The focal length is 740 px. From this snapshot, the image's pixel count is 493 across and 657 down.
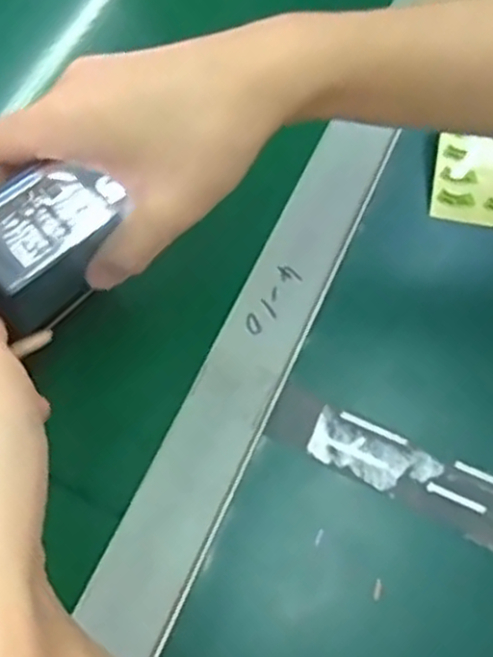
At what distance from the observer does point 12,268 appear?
0.286 metres

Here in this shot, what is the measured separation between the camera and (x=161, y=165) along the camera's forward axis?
28.8 centimetres

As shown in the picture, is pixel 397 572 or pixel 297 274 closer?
pixel 397 572

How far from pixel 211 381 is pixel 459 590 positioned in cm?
15.0

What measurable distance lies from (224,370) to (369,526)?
10.3 cm

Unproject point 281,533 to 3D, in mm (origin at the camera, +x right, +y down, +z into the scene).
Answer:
(16, 97, 367)

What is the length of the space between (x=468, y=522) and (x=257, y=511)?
0.101m

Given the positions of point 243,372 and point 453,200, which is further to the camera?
point 453,200

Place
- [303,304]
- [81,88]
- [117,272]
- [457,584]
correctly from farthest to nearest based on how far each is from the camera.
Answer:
[303,304], [457,584], [117,272], [81,88]

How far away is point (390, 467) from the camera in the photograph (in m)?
0.382

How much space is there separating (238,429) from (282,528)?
5.1 cm

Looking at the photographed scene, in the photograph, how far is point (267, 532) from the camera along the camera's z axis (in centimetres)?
36.7

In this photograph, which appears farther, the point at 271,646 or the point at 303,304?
the point at 303,304

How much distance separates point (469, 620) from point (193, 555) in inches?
4.99

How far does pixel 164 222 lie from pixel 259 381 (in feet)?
0.404

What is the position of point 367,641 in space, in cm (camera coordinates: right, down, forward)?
(5.3, 13.9, 35.5)

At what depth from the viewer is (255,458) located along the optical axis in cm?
37.9

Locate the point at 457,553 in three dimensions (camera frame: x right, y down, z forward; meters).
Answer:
(0.097, 0.103, 0.366)

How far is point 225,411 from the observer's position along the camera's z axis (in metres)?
0.385

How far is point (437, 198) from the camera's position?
0.440 m

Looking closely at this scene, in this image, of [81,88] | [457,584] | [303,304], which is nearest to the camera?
[81,88]

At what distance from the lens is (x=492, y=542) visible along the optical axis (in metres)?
0.374

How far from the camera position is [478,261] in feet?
1.497
